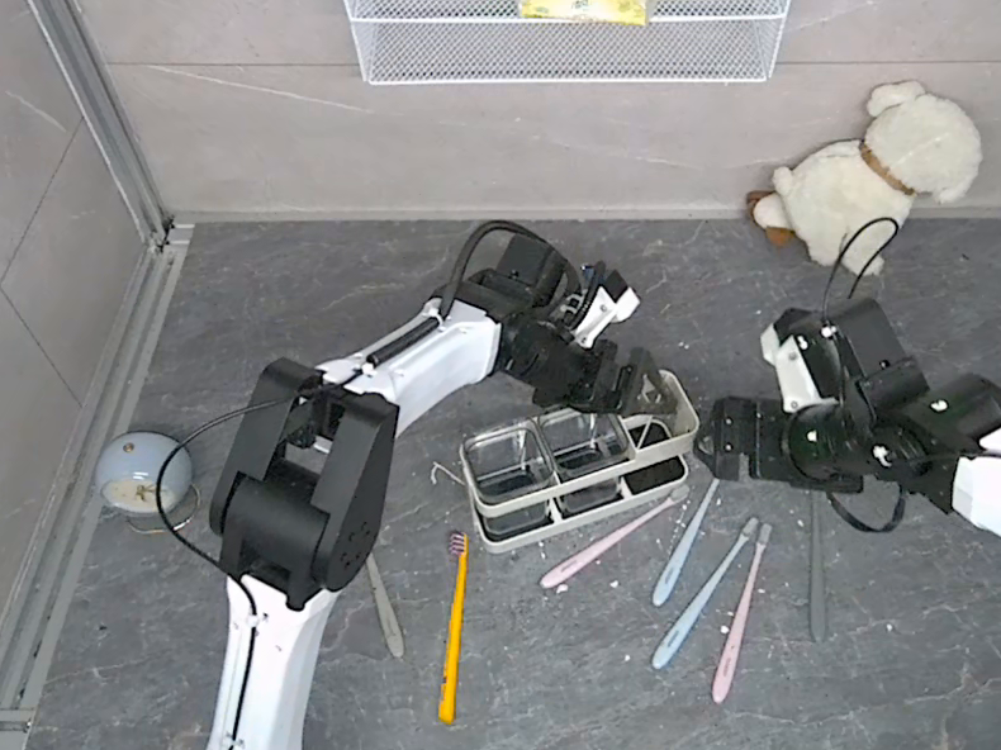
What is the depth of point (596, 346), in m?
0.883
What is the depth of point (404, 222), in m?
1.236
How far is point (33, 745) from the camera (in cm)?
82.4
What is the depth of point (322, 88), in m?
1.114
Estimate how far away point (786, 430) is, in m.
0.736
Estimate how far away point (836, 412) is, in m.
0.692
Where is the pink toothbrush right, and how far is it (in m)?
(731, 636), 0.876 m
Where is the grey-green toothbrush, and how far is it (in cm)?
(385, 604), 89.4 cm
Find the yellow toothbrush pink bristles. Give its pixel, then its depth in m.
(447, 710), 0.832 m
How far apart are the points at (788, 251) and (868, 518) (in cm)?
36.7
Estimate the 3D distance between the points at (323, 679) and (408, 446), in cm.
25.3
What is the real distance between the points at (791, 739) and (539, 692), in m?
0.229
